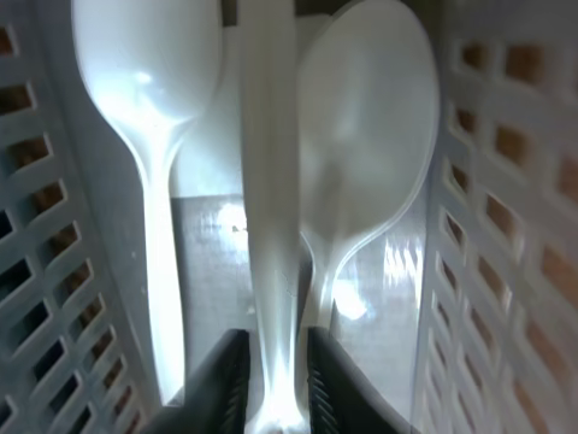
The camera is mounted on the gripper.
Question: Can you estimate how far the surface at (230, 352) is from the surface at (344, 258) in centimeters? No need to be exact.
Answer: 5 cm

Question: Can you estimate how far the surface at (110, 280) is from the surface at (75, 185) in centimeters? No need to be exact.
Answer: 3 cm

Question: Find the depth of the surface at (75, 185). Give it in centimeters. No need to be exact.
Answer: 11 cm

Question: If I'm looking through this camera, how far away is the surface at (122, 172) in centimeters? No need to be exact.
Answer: 11 cm

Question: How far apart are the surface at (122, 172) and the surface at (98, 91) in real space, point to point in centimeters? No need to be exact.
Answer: 2 cm

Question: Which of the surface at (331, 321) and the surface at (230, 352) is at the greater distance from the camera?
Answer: The surface at (331, 321)

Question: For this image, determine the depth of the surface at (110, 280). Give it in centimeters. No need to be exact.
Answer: 12 cm

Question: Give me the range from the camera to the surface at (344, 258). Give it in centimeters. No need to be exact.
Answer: 12 cm

